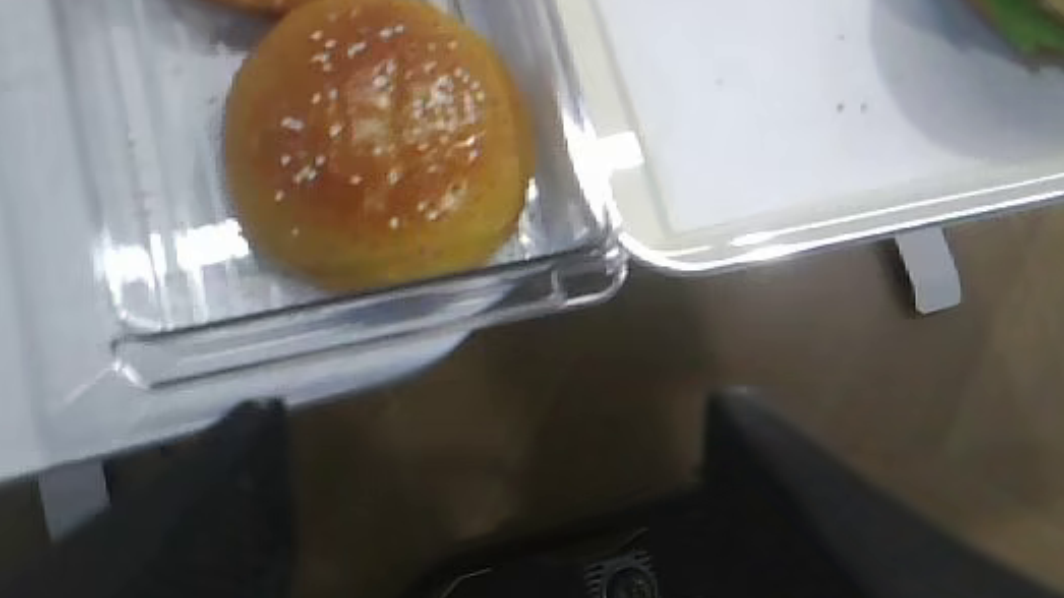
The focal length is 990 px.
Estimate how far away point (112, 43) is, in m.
0.309
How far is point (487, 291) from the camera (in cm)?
26.6
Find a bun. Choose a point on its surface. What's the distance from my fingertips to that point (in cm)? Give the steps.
Where the fingertips would meet: pixel (497, 501), depth: about 12.1 cm
Bun: pixel (379, 151), depth: about 27.0 cm
Forward = object depth - fingertip depth = 27.0 - 12.1 = 14.9 cm
Right of the fingertips: about -3.1 cm
Down from the fingertips: about -6.1 cm
Total distance = sqrt(forward^2 + right^2 + down^2) = sqrt(14.9^2 + (-3.1)^2 + (-6.1)^2) = 16.4 cm
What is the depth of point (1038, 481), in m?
1.176
